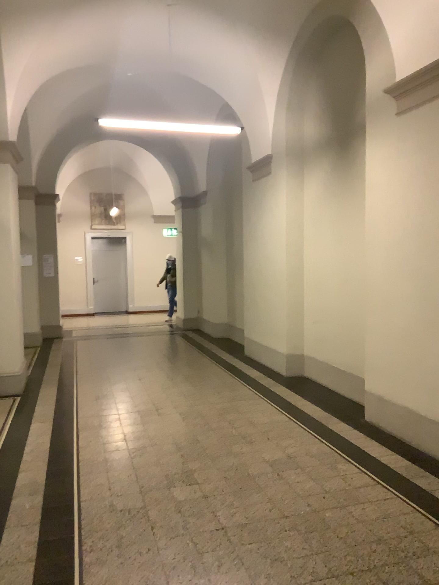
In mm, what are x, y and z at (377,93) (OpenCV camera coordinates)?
(1433, -1739, 4406)

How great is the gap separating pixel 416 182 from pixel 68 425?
376 cm

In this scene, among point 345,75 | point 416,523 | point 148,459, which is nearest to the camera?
point 416,523

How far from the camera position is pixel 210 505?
123 inches

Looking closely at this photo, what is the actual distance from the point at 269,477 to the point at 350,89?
3.58 metres

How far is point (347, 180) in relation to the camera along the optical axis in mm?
4730

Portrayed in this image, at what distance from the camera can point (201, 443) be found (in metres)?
4.16

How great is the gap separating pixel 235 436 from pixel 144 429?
87 cm

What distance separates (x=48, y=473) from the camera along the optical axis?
3.62 meters

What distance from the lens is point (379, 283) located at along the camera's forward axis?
440 centimetres

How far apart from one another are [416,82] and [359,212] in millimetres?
1233

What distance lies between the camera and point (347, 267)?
482cm

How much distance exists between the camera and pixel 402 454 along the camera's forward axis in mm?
3850

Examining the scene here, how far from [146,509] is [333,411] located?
2423mm

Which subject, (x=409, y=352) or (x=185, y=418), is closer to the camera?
(x=409, y=352)

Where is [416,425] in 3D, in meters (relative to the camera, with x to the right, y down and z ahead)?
(1.60, 1.12, 3.95)

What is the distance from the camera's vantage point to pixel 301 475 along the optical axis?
3.54 meters

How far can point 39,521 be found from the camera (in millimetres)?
2975

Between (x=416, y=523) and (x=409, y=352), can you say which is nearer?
(x=416, y=523)

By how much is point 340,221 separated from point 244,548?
10.5 ft

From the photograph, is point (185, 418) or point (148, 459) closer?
point (148, 459)

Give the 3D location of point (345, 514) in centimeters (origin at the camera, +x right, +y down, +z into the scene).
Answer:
(78, 140, 300)

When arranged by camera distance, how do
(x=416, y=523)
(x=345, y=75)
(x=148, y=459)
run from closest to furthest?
(x=416, y=523) → (x=148, y=459) → (x=345, y=75)
